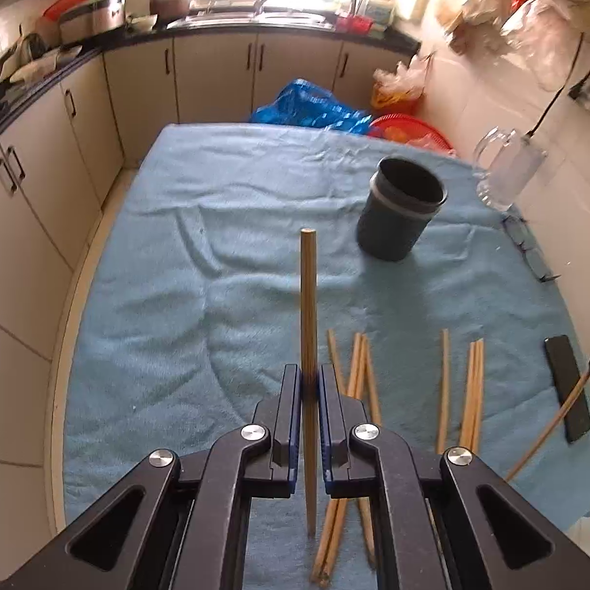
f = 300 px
Input: Check whether the width of the dark round plastic holder is under 3 centimeters.
A. Yes
B. No
Output: B. No
Input: If you stretched a string from the dark round plastic holder at column 400, row 210 straight to the blue towel-covered worktop at column 175, row 312, how long would it be?
A. 24.6 centimeters
B. 38.9 centimeters
Output: A. 24.6 centimeters
Input: distance camera the blue towel-covered worktop
A. 27.3 centimeters
B. 16.4 centimeters
Output: A. 27.3 centimeters
